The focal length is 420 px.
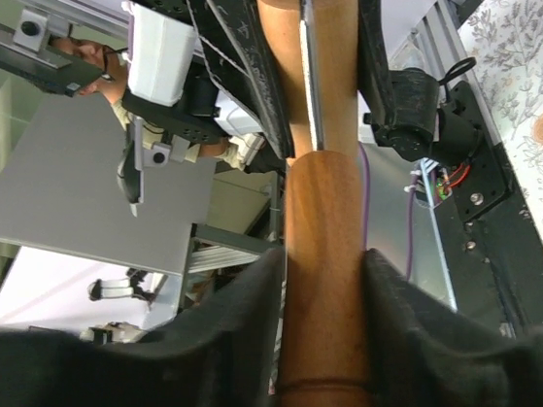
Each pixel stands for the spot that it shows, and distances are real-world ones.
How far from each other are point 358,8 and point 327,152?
7.0cm

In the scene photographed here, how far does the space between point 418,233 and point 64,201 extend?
6.681ft

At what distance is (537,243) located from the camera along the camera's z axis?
1.261ft

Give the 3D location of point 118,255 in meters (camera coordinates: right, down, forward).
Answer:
(-0.739, 0.258, 2.171)

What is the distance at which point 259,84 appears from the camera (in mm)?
176

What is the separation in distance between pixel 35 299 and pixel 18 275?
0.615 ft

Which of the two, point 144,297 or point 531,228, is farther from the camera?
point 144,297

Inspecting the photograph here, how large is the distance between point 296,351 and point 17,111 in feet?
11.877

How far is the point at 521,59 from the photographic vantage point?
465 mm

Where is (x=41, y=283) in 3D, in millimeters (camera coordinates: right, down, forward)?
(-1470, 514, 2901)

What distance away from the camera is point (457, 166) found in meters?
0.500

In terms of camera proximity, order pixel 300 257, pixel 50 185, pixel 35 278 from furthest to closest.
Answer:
pixel 35 278 → pixel 50 185 → pixel 300 257

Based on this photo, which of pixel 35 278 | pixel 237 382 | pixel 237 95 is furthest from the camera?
pixel 35 278

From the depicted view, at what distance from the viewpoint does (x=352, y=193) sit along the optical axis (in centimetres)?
14.3

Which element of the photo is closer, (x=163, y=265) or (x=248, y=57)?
(x=248, y=57)

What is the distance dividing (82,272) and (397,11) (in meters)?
2.808

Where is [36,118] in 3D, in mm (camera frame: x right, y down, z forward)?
(-1211, -446, 2336)

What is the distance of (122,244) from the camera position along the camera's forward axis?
2.191 m

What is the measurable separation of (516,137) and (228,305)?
18.22 inches

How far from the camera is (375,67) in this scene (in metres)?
0.175

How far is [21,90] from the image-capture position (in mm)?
3049

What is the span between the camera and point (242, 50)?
0.175 m

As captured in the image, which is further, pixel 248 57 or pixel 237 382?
pixel 248 57
